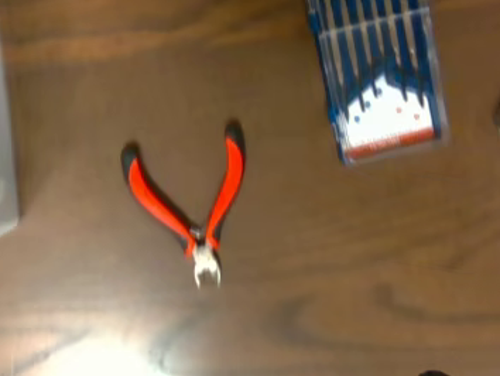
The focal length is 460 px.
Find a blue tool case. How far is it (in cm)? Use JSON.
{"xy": [369, 21], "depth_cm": 30.4}
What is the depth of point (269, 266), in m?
0.325
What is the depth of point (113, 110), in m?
0.310
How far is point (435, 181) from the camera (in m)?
0.320
